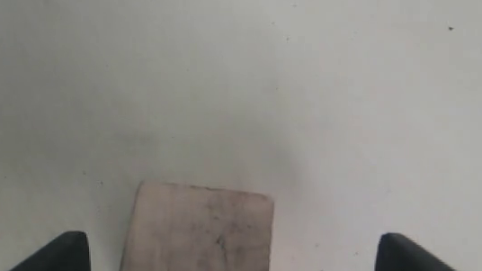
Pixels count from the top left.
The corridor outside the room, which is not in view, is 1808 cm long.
How far off is the smallest cube at pixel (194, 265) from whoever took this picture in m?
0.115 metres.
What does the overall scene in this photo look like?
A pinkish-brown block with a flat top and a few dark marks sits on a pale, mostly bare surface. The surface has some small dark specks and soft shadows. The block is cut off by the lower edge of the photo.
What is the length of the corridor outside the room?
The corridor is 1808 cm long.
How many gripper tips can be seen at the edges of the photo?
There are two gripper tips in view.
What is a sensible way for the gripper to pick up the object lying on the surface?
Grip it gently by opposite sides.
